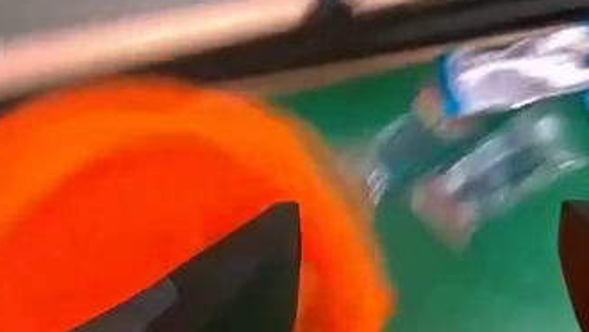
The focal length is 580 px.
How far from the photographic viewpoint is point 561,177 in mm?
249

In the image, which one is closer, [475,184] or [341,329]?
[341,329]

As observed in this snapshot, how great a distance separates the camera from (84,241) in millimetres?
203

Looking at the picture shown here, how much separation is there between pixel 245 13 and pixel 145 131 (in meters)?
0.134

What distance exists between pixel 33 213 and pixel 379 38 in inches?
6.09

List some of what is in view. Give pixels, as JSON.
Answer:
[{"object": "orange bucket", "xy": [125, 250]}]

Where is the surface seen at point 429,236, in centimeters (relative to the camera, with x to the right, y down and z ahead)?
(6.2, 3.2, 26.2)

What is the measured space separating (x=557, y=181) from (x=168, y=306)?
0.223 m

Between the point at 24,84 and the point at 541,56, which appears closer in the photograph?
the point at 541,56

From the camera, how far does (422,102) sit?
259 millimetres

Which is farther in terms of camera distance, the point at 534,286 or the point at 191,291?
the point at 534,286

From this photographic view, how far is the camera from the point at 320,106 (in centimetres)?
28.4

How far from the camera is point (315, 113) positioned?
11.17 inches

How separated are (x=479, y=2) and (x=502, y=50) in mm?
28

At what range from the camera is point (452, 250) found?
0.846 feet

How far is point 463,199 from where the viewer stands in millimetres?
253

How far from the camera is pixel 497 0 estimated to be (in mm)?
256

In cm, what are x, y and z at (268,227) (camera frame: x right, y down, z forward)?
(-0.4, 1.0, 9.5)
